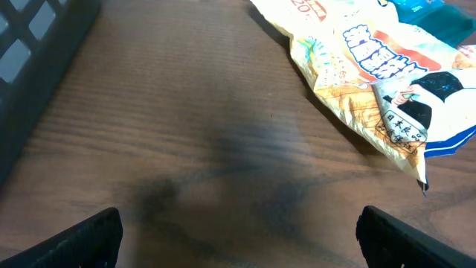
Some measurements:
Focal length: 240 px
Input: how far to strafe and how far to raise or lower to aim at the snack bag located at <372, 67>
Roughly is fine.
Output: 11 cm to the right; 4 cm up
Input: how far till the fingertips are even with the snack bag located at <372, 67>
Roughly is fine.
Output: Approx. 13 cm
